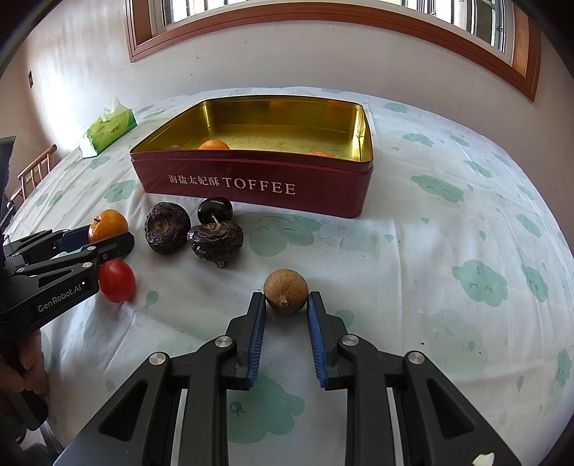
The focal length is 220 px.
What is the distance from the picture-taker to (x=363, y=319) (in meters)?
0.121

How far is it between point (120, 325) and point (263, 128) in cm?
29.4

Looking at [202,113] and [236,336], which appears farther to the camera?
[202,113]

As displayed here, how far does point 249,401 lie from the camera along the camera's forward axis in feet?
0.306

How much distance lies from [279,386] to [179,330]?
6.8 centimetres

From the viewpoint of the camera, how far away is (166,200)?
0.196m

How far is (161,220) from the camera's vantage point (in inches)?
5.72

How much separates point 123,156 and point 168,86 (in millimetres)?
614

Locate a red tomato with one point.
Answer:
(117, 282)

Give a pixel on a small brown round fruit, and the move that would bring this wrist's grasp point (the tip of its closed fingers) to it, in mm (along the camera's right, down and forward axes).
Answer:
[285,290], offset (-2, -12, -16)

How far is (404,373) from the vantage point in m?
0.062

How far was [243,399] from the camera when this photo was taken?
9.4 centimetres

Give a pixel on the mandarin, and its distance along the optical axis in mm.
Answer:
[108,222], 141 mm

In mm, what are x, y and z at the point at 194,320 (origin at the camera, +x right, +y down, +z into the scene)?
(-57, 47, 122)

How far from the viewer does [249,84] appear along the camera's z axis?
0.578m

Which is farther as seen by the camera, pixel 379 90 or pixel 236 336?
pixel 379 90

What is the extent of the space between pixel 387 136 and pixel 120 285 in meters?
0.367

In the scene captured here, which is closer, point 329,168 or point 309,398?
point 309,398

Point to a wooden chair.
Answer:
(34, 171)

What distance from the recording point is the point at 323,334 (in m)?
0.082

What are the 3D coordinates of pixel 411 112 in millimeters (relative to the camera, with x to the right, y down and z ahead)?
(284, -298, 379)
